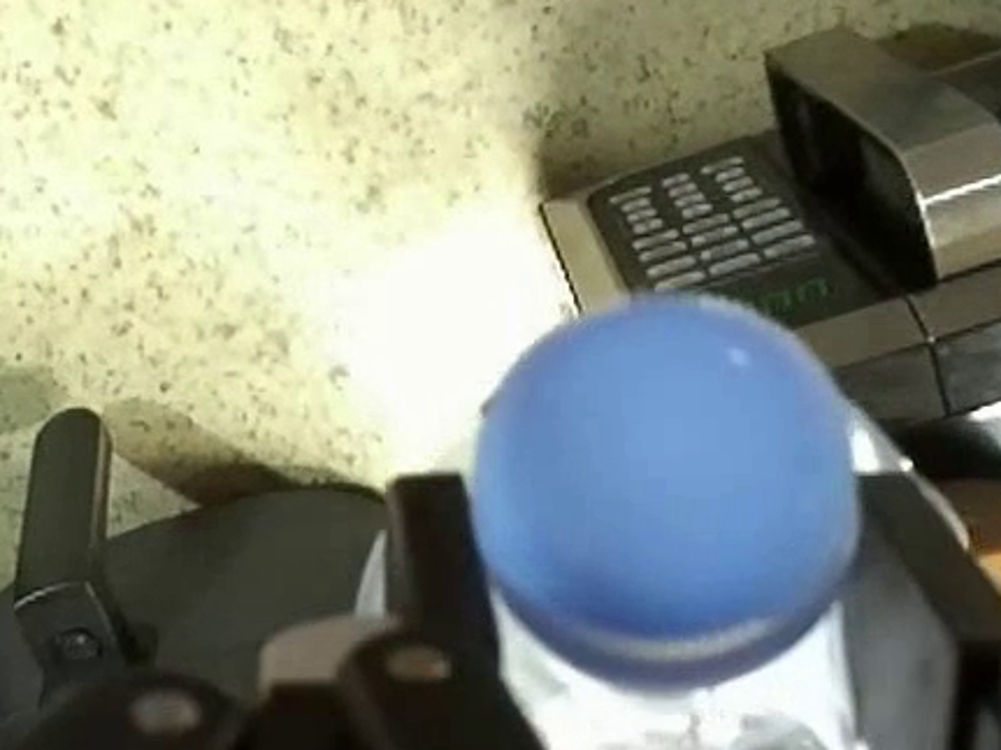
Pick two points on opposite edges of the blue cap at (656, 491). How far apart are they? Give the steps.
True size ≈ 3.4 cm
Endpoints: (472, 491), (855, 491)
Size in pixels = 855 - 472 = 383 px
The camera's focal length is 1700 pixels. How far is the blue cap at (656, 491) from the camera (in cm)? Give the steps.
Distance from the camera = focal length * true size / size in pixels = 1700 * 3.4 / 383 = 15.1 cm
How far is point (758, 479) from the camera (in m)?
0.15
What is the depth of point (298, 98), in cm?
73.2
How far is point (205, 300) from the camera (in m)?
0.76
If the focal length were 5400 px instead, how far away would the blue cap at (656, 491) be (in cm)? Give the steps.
Distance from the camera = focal length * true size / size in pixels = 5400 * 3.4 / 383 = 47.9 cm
